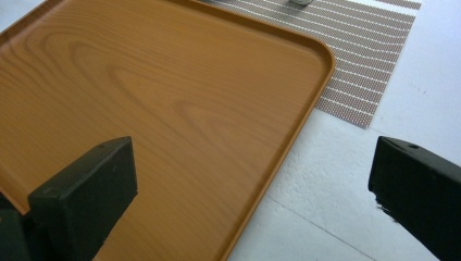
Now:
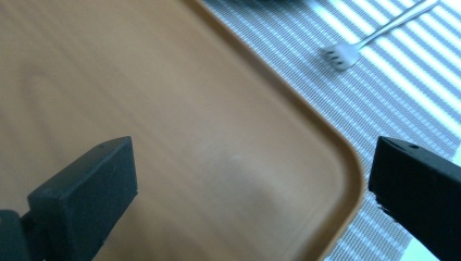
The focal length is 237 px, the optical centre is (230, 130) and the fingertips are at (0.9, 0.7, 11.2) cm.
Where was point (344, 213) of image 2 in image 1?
[321, 80]
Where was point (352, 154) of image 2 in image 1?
[324, 47]
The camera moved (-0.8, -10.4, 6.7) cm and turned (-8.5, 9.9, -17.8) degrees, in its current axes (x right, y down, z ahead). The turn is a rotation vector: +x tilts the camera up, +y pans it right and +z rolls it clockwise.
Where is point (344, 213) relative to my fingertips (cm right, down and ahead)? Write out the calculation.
Same point in image 1: (321, 80)
Lens distortion: small
Corrected for the turn = (321, 80) rotated by (8.5, -9.9, 17.8) degrees = (295, 70)
Parallax in y = 70 - 213 = -143 px
Pixels from centre = 70 - 130 = -60 px
Depth = (focal length · move down - pixels from centre · move ahead) / parallax = (237 · (-10.4) - (-60) · 6.7) / (-143) = (-2464.8 - (-402)) / (-143) = -2062.8 / (-143) = 14.4 cm
Right of the camera = (x - centre x) · depth / focal length = (344 - 230) · 14.4 / 237 = 6.9 cm
Down from the camera = (y - centre y) · depth / focal length = (213 - 130) · 14.4 / 237 = 5.0 cm
Offset = (right, down, depth) - fingertips = (6.9, 5.0, 14.4) - (0.9, 0.7, 11.2) = (6.0, 4.3, 3.2) cm
Between the fingers? no
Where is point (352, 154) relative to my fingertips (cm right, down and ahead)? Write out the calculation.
Same point in image 1: (324, 47)
Lens distortion: small
Corrected for the turn = (324, 47) rotated by (8.5, -9.9, 17.8) degrees = (309, 39)
Parallax in y = 39 - 154 = -115 px
Pixels from centre = 39 - 130 = -91 px
Depth = (focal length · move down - pixels from centre · move ahead) / parallax = (237 · (-10.4) - (-91) · 6.7) / (-115) = (-2464.8 - (-609.7)) / (-115) = -1855.1 / (-115) = 16.1 cm
Right of the camera = (x - centre x) · depth / focal length = (352 - 230) · 16.1 / 237 = 8.3 cm
Down from the camera = (y - centre y) · depth / focal length = (154 - 130) · 16.1 / 237 = 1.6 cm
Offset = (right, down, depth) - fingertips = (8.3, 1.6, 16.1) - (0.9, 0.7, 11.2) = (7.4, 0.9, 4.9) cm
Between the fingers? no
